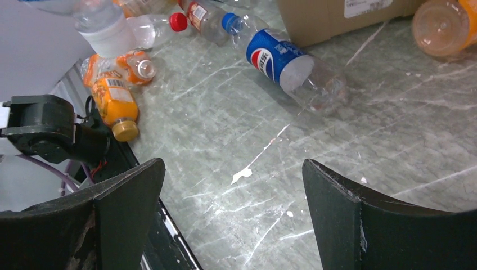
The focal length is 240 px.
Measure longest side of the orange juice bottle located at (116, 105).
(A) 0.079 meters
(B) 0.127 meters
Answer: (B)
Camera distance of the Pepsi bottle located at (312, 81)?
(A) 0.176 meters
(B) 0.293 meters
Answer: (B)
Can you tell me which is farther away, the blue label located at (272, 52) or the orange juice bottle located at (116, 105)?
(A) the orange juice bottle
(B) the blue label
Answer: (A)
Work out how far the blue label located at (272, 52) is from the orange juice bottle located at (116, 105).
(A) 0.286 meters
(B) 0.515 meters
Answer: (A)
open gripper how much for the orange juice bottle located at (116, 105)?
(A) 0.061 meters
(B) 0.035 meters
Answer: (A)
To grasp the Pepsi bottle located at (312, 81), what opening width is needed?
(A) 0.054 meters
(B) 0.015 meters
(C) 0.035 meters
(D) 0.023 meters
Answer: (A)
